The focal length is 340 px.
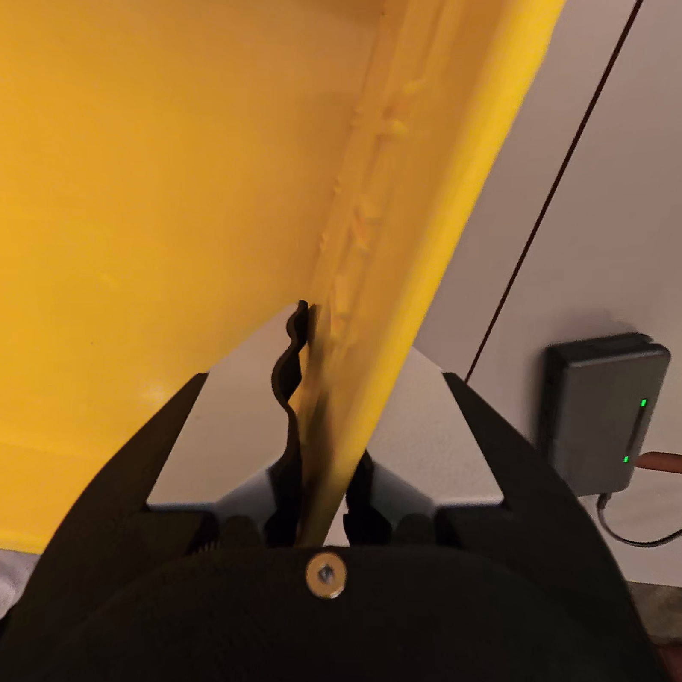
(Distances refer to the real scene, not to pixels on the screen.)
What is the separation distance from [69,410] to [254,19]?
20.8 centimetres

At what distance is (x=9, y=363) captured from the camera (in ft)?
0.576

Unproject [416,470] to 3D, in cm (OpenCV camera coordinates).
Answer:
(1.5, 2.6, 7.0)

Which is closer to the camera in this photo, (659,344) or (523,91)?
(523,91)

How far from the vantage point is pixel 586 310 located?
200mm

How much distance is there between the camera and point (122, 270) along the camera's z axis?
0.153 m

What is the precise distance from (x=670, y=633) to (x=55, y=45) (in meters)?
3.134

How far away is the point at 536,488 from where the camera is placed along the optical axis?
0.221ft

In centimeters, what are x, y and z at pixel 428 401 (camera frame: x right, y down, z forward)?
(2.1, 1.5, 8.6)

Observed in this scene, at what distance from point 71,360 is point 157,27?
6.04 inches

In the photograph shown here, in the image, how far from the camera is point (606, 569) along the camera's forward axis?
0.184ft

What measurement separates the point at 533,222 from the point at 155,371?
0.206 m

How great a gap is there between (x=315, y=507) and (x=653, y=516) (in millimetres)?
371

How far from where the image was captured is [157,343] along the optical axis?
17.2 cm

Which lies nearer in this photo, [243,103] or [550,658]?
[550,658]

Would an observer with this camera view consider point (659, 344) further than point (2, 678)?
Yes

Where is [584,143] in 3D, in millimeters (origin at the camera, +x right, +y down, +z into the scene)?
(108, -88, 154)

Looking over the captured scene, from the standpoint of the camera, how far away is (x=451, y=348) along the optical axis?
0.659 ft

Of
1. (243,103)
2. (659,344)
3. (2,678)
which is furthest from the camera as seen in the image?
(659,344)

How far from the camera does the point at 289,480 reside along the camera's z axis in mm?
74

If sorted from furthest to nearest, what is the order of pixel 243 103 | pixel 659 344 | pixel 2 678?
1. pixel 659 344
2. pixel 243 103
3. pixel 2 678

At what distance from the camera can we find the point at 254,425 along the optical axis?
0.260 feet

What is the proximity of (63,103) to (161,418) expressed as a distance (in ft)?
0.416
